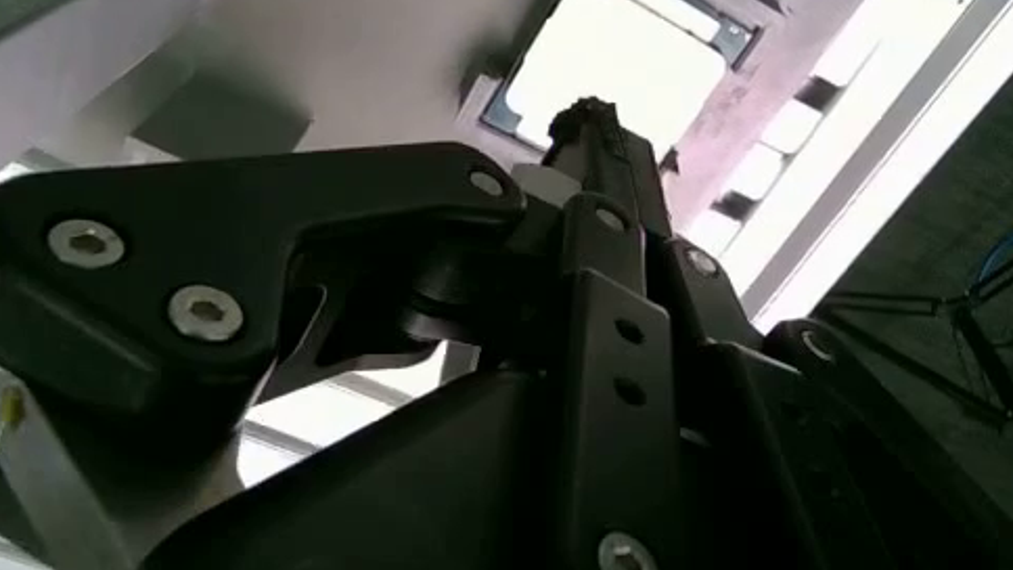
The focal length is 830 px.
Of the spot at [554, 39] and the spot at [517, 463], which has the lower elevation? The one that's lower is the spot at [554, 39].
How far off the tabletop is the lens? The lens's height over the tabletop is 20.3 cm.
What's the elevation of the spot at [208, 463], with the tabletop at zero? Relative to the tabletop, the height of the spot at [208, 463] is 15.3 cm.
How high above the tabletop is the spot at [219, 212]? Relative to the tabletop, the height of the spot at [219, 212] is 13.0 cm.
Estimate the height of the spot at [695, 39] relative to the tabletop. The spot at [695, 39] is 1.9 cm above the tabletop.
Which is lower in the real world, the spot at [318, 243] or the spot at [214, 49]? Of the spot at [318, 243] and the spot at [214, 49], the spot at [214, 49] is lower.
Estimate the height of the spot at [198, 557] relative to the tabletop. Relative to the tabletop, the height of the spot at [198, 557] is 16.8 cm.
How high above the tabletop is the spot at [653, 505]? The spot at [653, 505] is 15.7 cm above the tabletop.
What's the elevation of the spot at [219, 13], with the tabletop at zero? Measured up from the tabletop, the spot at [219, 13] is at 0.0 cm.
